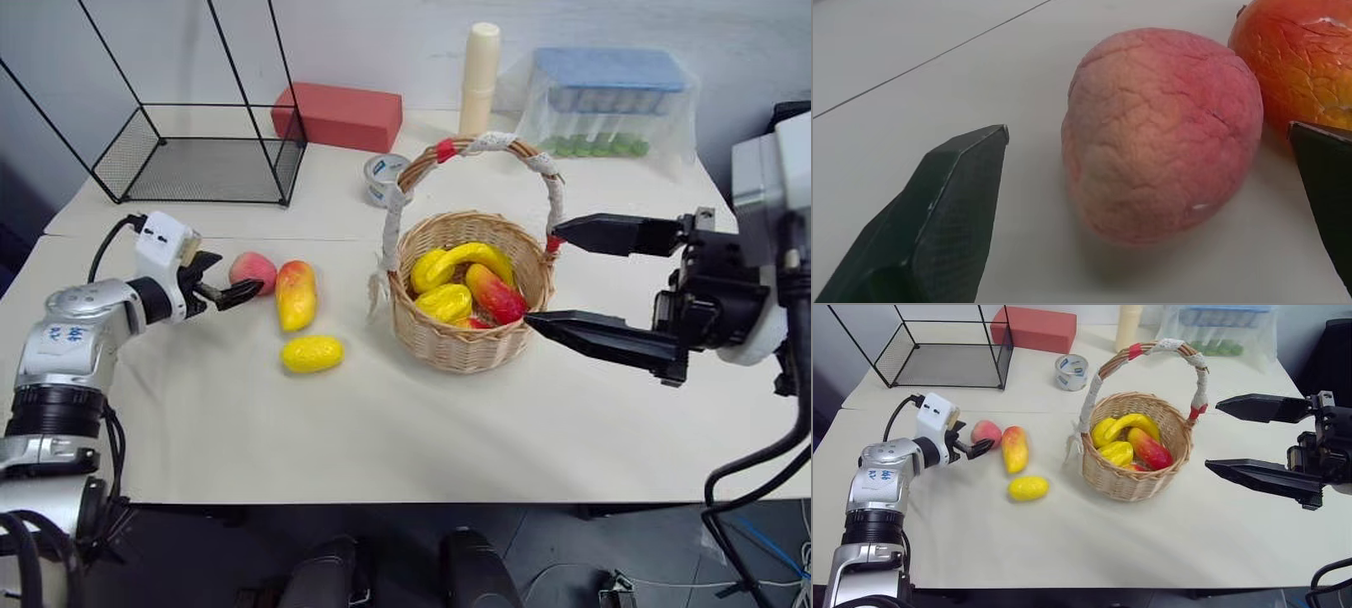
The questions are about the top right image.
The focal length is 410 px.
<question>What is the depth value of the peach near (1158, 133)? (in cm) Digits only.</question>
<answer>9.2</answer>
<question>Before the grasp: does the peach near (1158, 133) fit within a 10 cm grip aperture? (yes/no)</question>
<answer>yes</answer>
